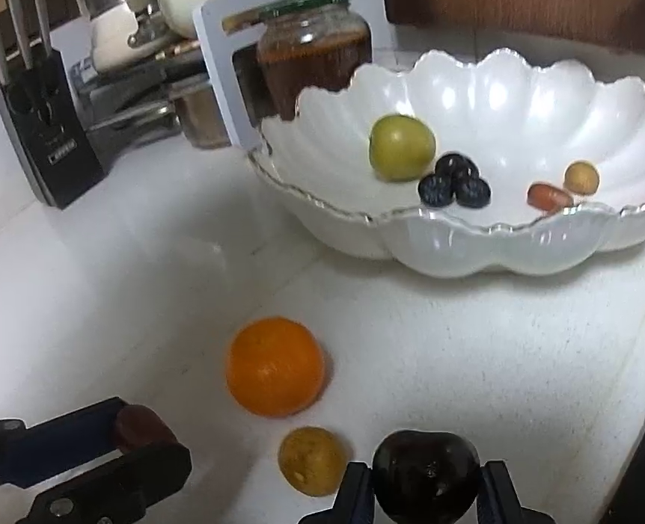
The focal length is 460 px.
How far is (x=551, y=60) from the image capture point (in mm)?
350

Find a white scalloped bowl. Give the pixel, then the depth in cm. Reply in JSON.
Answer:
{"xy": [628, 121], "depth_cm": 27.9}

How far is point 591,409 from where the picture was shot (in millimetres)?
160

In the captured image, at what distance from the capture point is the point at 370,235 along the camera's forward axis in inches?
8.15

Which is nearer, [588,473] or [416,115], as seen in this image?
[588,473]

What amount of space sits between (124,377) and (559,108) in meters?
0.38

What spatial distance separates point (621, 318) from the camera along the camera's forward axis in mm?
192

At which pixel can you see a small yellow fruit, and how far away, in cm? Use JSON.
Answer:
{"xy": [310, 459], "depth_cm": 15.7}

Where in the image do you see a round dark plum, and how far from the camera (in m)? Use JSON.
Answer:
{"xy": [426, 489], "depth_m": 0.098}

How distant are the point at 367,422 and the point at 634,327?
0.455 feet

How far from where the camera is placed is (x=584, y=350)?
7.23 inches

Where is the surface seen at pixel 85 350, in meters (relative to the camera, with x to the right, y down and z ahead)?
(-0.169, 0.052, 0.291)

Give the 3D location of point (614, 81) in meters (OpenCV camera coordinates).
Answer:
(0.231, -0.168, 0.313)

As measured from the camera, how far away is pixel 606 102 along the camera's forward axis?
0.30 meters

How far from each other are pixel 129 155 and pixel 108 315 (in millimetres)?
412

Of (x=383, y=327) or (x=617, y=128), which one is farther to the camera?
(x=617, y=128)

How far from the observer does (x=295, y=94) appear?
15.36 inches

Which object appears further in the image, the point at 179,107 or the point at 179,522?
the point at 179,107

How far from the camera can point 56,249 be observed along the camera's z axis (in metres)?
0.46

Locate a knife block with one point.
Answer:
[41, 132]

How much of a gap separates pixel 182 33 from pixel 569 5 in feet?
1.31
